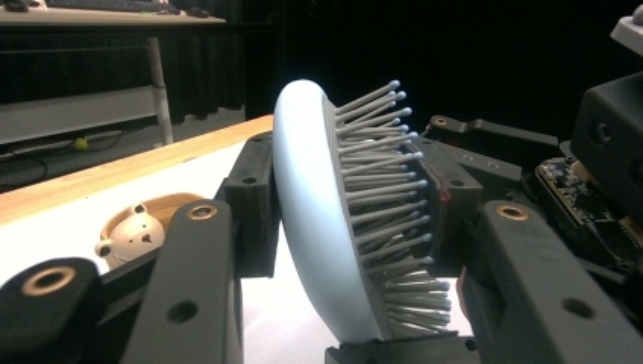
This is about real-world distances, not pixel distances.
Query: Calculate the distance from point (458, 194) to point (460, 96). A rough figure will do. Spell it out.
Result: One thousand one hundred eighty-one millimetres.
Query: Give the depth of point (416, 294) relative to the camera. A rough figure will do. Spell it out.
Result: Ninety-six millimetres.
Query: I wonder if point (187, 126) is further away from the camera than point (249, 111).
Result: Yes.
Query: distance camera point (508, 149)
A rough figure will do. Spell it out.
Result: One hundred forty-four millimetres.
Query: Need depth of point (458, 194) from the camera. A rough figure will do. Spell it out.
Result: Eighty-one millimetres.
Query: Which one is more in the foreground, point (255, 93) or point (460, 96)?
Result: Point (460, 96).
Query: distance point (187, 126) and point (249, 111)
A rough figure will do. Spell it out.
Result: Eight hundred sixty-eight millimetres.
